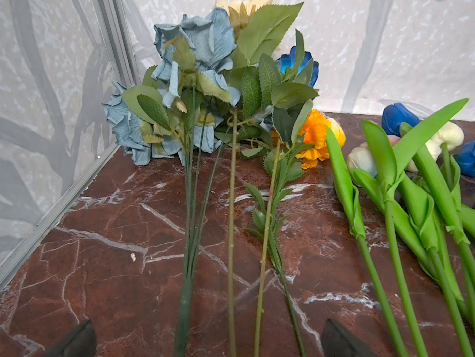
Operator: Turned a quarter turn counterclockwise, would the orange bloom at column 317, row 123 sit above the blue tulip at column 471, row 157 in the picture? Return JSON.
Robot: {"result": "no"}
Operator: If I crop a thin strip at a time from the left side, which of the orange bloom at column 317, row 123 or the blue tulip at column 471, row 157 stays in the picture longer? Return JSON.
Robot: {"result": "the blue tulip"}
